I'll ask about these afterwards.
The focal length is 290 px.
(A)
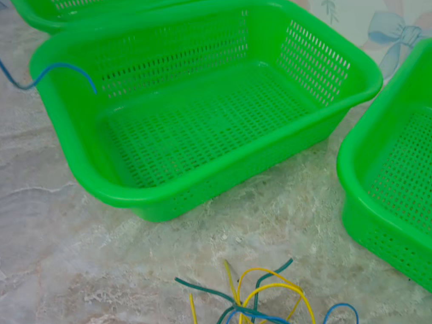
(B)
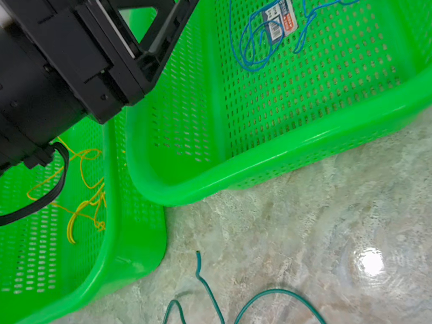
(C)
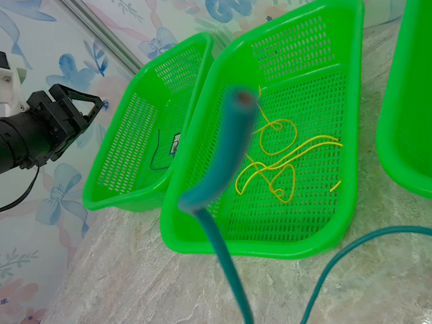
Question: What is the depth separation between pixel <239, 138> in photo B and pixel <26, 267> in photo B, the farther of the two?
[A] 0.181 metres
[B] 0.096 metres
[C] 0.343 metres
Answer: [B] 0.096 metres

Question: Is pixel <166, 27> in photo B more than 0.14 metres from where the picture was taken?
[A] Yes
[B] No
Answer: [A] Yes

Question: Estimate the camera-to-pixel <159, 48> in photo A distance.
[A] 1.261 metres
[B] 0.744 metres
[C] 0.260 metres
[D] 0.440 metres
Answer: [D] 0.440 metres

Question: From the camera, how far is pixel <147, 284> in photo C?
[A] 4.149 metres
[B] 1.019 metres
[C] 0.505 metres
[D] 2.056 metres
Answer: [C] 0.505 metres

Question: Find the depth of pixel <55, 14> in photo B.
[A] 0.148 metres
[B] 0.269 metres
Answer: [A] 0.148 metres

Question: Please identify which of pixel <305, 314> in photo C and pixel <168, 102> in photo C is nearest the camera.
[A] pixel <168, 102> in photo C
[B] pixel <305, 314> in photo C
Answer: [B] pixel <305, 314> in photo C

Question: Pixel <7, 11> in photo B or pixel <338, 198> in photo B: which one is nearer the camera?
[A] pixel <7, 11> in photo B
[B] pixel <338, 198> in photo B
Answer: [A] pixel <7, 11> in photo B

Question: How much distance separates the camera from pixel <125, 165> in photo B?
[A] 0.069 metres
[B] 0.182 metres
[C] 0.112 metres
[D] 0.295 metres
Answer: [D] 0.295 metres

